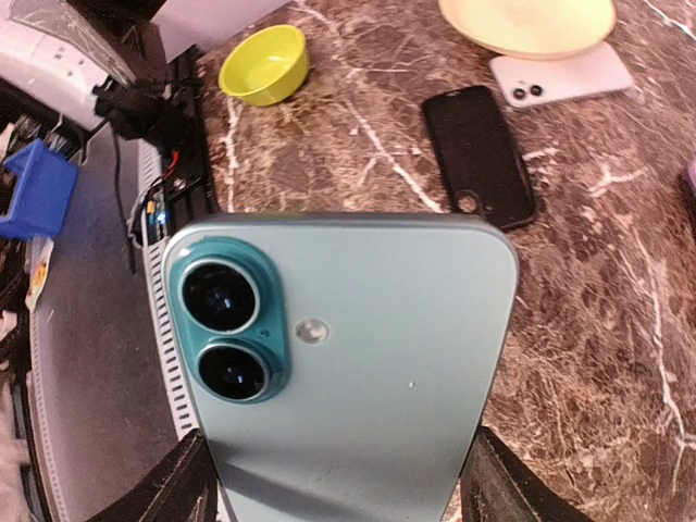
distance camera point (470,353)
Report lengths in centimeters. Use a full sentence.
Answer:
In this image, the depth of point (470,353) is roughly 7.3 centimeters.
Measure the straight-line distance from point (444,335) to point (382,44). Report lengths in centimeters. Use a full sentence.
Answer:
Going straight from point (444,335) to point (382,44) covers 41.9 centimeters.
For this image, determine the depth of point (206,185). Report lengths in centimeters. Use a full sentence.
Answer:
The depth of point (206,185) is 42.8 centimeters.
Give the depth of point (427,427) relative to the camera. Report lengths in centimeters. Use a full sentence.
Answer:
The camera sees point (427,427) at a depth of 8.0 centimeters.
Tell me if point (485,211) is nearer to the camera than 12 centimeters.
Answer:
No
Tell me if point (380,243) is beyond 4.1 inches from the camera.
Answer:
No
